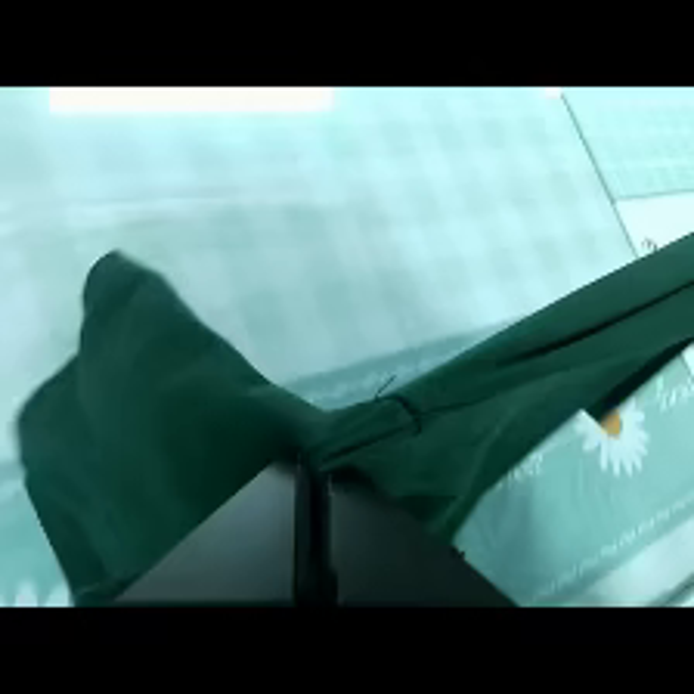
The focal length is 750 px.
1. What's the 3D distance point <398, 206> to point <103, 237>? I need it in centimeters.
~30.0 cm.
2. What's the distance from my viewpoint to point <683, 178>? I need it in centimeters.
~101.0 cm.
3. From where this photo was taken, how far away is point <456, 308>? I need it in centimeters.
~73.0 cm.
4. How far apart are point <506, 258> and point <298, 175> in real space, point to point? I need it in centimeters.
~24.5 cm.
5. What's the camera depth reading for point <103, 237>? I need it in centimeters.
~58.1 cm.
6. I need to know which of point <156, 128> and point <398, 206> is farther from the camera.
Point <398, 206>.
